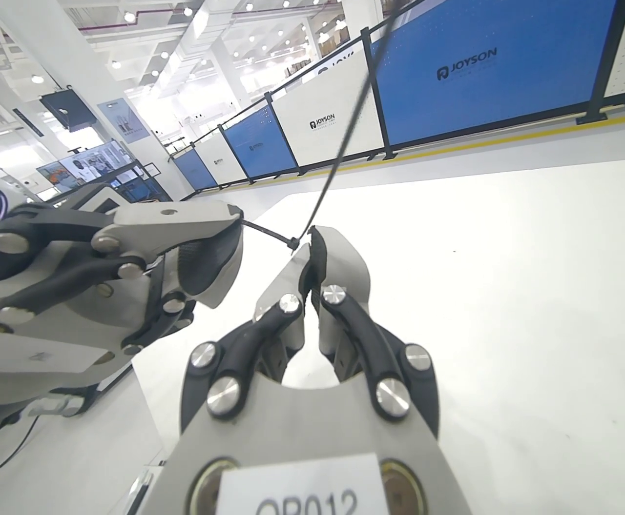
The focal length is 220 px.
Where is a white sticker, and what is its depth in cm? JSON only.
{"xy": [345, 485], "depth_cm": 4.4}
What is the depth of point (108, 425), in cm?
120.2
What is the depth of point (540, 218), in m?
0.280
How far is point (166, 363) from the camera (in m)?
0.332
